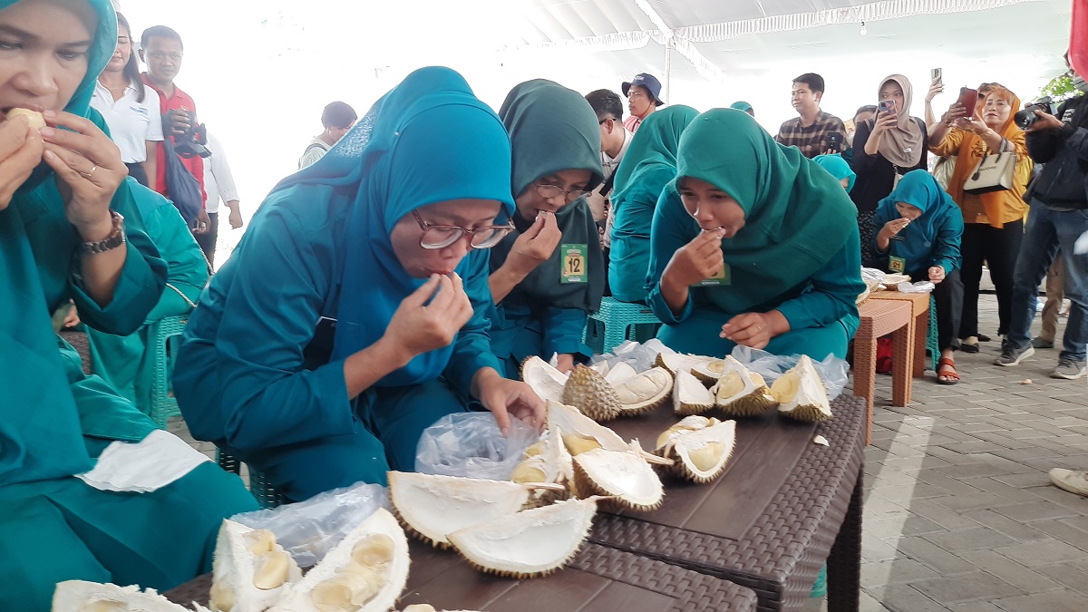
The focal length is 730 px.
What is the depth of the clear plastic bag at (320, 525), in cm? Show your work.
Endpoints: (242, 524), (384, 487)
Real size ≈ 18.1 cm
Size in the image = √((384 - 242)² + (524 - 487)²) = 147 px
Depth = focal length × real size / size in the image = 730 × 18.1 / 147 = 89.9 cm
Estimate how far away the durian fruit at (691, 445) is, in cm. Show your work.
Endpoints: (655, 448), (734, 448)
Real size ≈ 12.0 cm
Size in the image = 734 - 655 = 79 px
Depth = focal length × real size / size in the image = 730 × 12.0 / 79 = 110.9 cm
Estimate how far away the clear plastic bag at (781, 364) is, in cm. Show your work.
Endpoints: (731, 351), (848, 382)
Real size ≈ 27.8 cm
Size in the image = √((848 - 731)² + (382 - 351)²) = 121 px
Depth = focal length × real size / size in the image = 730 × 27.8 / 121 = 167.7 cm
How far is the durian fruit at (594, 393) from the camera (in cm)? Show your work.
Endpoints: (566, 380), (621, 409)
Real size ≈ 11.5 cm
Size in the image = √((621 - 566)² + (409 - 380)²) = 62 px
Depth = focal length × real size / size in the image = 730 × 11.5 / 62 = 135.4 cm
